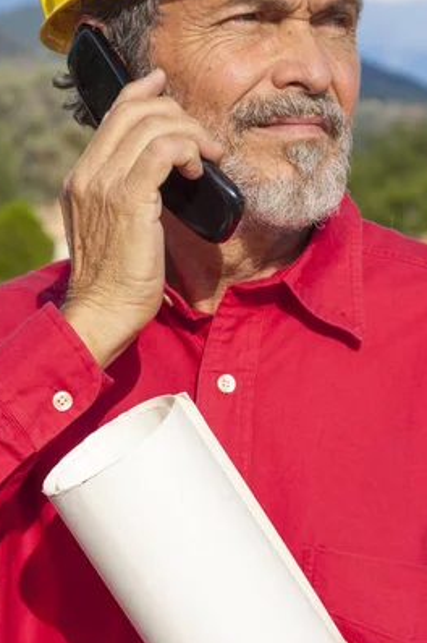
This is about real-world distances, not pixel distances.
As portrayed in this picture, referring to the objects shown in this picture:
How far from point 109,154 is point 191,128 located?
15cm

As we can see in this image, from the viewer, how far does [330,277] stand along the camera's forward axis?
93.9 inches

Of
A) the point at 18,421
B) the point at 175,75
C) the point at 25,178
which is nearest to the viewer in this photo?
the point at 18,421

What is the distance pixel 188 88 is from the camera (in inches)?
97.7

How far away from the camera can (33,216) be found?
87.4 feet

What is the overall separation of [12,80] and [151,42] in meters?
71.8

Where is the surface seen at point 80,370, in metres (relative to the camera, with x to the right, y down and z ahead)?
(-0.22, 0.08, 2.13)

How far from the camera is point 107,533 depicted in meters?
1.79

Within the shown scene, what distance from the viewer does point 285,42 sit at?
2394mm

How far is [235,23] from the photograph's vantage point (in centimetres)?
241

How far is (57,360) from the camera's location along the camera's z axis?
84.0 inches

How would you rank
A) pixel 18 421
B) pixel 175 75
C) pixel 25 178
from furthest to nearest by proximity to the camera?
pixel 25 178 > pixel 175 75 > pixel 18 421

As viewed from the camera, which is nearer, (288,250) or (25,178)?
(288,250)

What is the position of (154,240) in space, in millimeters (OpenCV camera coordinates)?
(-97, -133, 2167)

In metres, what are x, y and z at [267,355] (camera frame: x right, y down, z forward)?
(0.10, 0.06, 2.33)

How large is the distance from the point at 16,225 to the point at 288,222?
23686 mm

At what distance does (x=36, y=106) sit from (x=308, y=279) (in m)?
68.1

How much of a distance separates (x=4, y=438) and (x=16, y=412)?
46 mm

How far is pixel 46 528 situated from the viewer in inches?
93.3

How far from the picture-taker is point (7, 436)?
6.97 ft

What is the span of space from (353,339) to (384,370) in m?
0.08

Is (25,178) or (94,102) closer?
(94,102)

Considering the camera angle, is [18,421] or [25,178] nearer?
[18,421]
